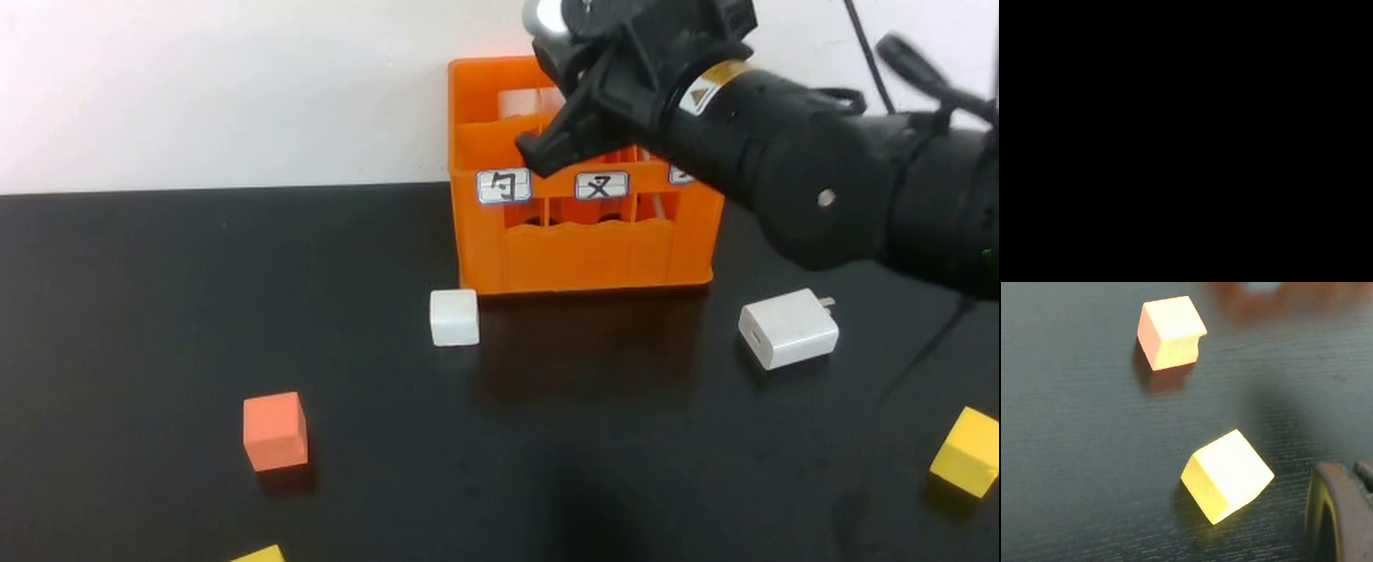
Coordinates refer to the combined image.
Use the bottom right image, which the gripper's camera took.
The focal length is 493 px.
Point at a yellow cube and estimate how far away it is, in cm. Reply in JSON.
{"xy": [1226, 476], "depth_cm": 29.2}
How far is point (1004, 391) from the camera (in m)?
0.35
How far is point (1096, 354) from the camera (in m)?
0.38
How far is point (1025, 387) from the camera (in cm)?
35.1
